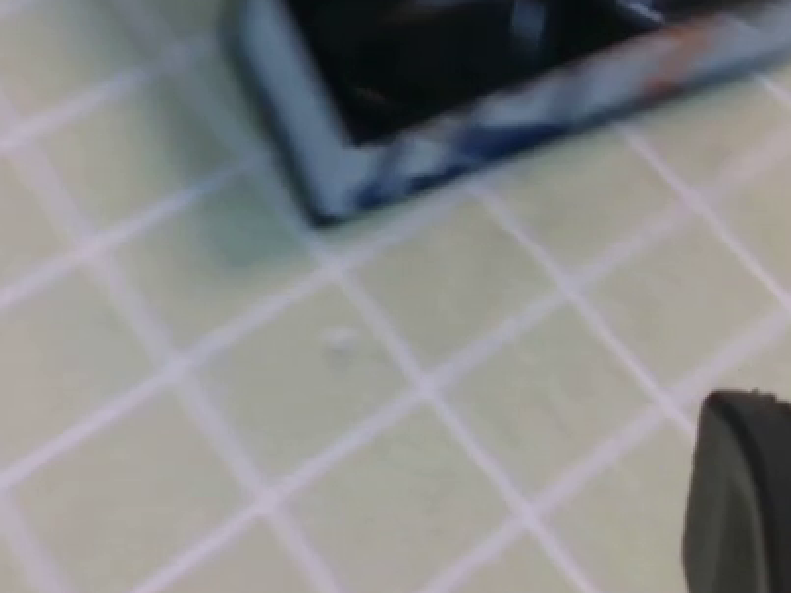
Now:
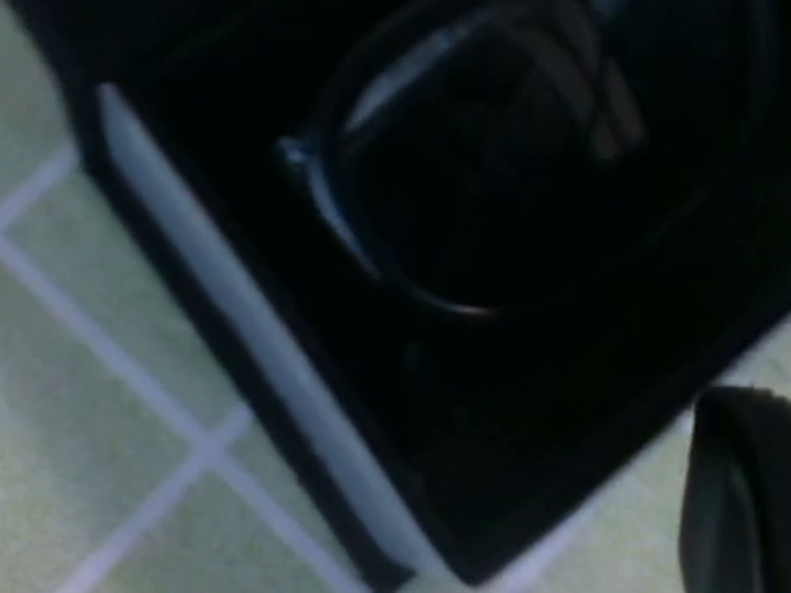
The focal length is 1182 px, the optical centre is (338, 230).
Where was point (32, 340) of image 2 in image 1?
[176, 105]
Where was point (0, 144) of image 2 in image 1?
[176, 23]
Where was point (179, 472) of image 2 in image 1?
[236, 172]
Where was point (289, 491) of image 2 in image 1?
[289, 192]
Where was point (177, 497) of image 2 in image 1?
[233, 183]
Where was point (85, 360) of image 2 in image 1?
[200, 118]
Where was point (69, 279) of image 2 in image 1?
[198, 83]
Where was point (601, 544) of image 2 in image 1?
[444, 246]
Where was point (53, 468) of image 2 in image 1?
[176, 158]
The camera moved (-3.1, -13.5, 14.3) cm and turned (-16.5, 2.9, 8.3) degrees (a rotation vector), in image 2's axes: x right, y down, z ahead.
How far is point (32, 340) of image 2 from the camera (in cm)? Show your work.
Match in image 1: (176, 105)
Lens distortion: small
Corrected for the turn = (176, 105) rotated by (16.5, -2.9, -8.3) degrees = (56, -230)
Parallax in y = -230 - 340 = -570 px
Pixels from centre = -230 - 230 = -460 px
Depth = (focal length * move down - pixels from centre * move ahead) / parallax = (1182 * (-13.5) - (-460) * 14.3) / (-570) = (-15957 - (-6578)) / (-570) = -9379 / (-570) = 16.5 cm
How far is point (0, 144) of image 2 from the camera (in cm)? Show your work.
Match in image 1: (176, 23)
Lens distortion: small
Corrected for the turn = (176, 23) rotated by (16.5, -2.9, -8.3) degrees = (38, -326)
Parallax in y = -326 - 144 = -470 px
Pixels from centre = -326 - 230 = -556 px
Depth = (focal length * move down - pixels from centre * move ahead) / parallax = (1182 * (-13.5) - (-556) * 14.3) / (-470) = (-15957 - (-7950.8)) / (-470) = -8006.2 / (-470) = 17.0 cm
